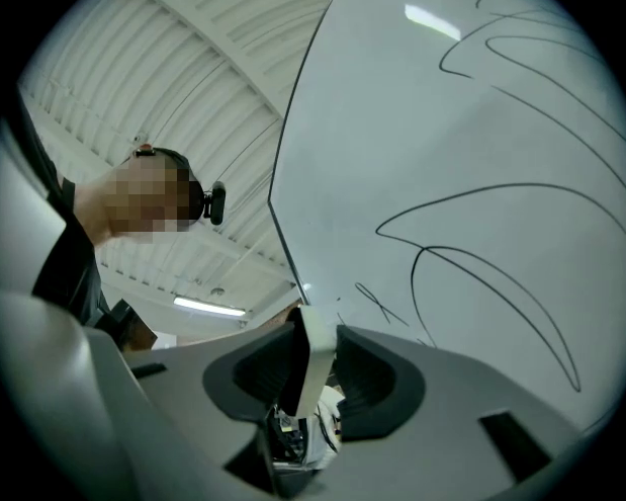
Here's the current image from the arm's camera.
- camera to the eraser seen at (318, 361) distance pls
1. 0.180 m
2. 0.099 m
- 2
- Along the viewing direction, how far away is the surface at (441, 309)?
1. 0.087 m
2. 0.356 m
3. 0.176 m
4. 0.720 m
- 1
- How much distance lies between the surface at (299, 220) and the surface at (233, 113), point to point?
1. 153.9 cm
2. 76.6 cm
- 1
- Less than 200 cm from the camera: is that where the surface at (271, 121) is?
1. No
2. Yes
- 2
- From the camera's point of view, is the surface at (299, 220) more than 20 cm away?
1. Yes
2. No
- 1
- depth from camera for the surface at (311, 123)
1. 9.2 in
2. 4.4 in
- 1
